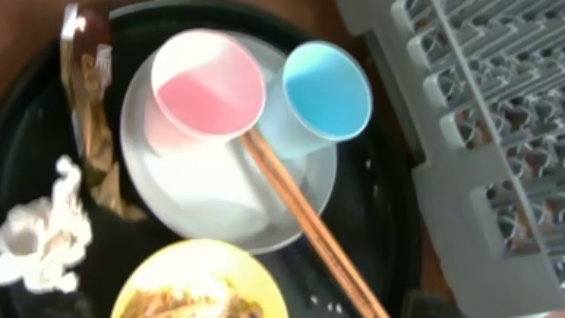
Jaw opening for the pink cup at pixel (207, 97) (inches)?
Around 3.1 in
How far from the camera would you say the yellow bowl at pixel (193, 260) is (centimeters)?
Around 33.4 cm
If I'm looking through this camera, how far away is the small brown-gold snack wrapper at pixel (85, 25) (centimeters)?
Around 34.2 cm
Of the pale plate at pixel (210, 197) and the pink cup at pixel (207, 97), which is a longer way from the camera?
The pale plate
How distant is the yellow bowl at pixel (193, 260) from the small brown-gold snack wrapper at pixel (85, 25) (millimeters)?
Around 185 mm
